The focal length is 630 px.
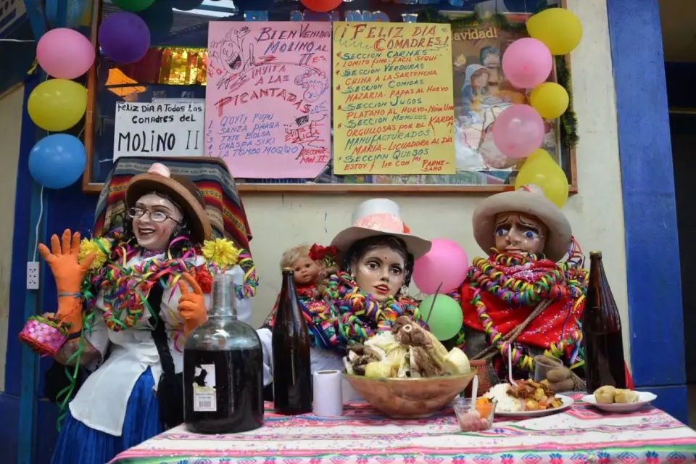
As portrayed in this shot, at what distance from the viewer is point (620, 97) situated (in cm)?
288

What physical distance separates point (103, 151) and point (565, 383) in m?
2.08

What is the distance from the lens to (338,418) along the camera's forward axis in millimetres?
1376

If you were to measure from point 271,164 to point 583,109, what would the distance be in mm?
1450

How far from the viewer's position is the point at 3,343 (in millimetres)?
2877

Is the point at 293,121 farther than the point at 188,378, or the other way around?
the point at 293,121

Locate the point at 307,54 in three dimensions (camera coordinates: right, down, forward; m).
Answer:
(-0.18, -0.80, 2.81)

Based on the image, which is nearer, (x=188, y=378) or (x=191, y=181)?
(x=188, y=378)

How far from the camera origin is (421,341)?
1348 mm

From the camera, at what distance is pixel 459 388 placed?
1324mm

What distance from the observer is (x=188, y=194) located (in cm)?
213

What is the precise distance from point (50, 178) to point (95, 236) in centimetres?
37

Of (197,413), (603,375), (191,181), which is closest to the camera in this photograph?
(197,413)

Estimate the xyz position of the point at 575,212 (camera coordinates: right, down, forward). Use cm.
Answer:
(102, -9, 283)

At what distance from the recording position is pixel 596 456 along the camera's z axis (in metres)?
1.09

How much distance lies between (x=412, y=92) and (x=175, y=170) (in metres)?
1.10

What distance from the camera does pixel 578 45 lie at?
288cm

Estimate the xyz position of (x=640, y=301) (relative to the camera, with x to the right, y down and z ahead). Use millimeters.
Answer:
(1296, 307, 2777)

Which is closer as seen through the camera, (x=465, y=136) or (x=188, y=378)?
(x=188, y=378)

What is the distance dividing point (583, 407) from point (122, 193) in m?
1.80

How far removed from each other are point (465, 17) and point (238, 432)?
2262 millimetres

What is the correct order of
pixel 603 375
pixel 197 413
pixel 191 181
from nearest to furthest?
1. pixel 197 413
2. pixel 603 375
3. pixel 191 181

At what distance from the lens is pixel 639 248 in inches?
111
